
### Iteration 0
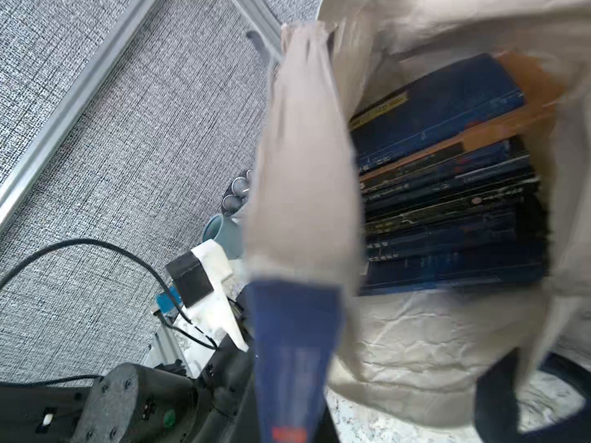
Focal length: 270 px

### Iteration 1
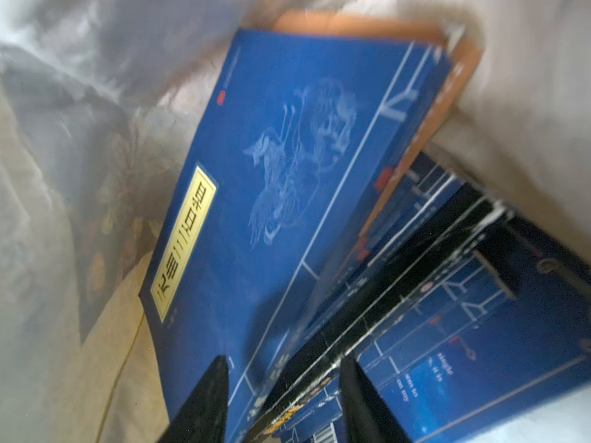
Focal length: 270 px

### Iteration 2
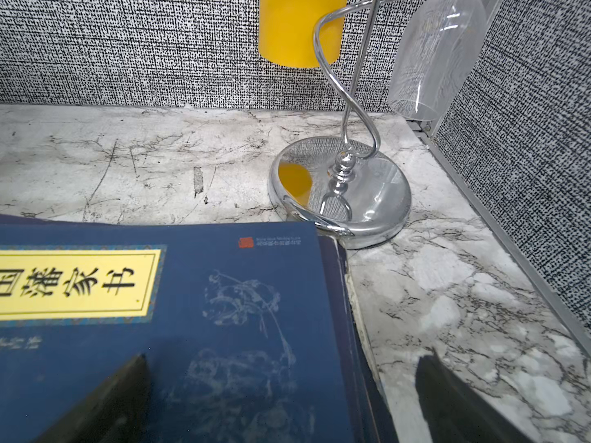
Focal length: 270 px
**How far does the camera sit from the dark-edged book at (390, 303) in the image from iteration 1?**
136 millimeters

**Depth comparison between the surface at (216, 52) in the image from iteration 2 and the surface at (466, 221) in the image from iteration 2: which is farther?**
The surface at (216, 52) in the image from iteration 2

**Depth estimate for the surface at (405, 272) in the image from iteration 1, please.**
132 millimeters

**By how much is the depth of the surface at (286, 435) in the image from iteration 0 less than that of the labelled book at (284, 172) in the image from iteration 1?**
46 millimeters

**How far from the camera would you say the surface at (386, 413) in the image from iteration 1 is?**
72 millimeters

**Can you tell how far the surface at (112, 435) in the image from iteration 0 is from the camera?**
185 millimeters

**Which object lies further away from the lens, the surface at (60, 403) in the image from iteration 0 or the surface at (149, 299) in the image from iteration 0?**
The surface at (149, 299) in the image from iteration 0

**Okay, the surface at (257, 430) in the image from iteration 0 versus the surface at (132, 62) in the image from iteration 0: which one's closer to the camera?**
The surface at (257, 430) in the image from iteration 0

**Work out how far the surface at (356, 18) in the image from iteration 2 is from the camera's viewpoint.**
347 millimeters

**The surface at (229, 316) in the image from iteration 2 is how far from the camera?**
113 millimeters

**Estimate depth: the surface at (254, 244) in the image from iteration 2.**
140 millimeters

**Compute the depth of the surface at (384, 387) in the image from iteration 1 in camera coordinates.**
162 millimeters

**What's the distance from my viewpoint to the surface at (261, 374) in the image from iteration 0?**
66 millimeters

